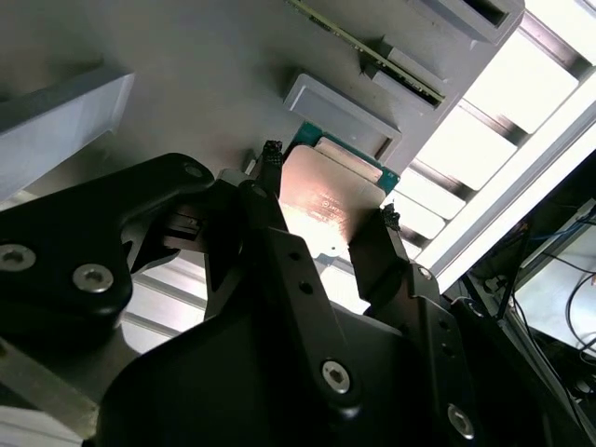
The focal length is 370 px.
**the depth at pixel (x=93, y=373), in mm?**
About 62 millimeters.

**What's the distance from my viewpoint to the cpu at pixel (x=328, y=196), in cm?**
About 14.6 centimeters.

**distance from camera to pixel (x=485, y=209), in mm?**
About 220 millimeters.

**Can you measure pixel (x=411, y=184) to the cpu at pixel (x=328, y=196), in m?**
About 0.085 meters.

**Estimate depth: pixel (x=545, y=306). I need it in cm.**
About 124.7 centimeters.

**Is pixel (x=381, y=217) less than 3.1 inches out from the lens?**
No.

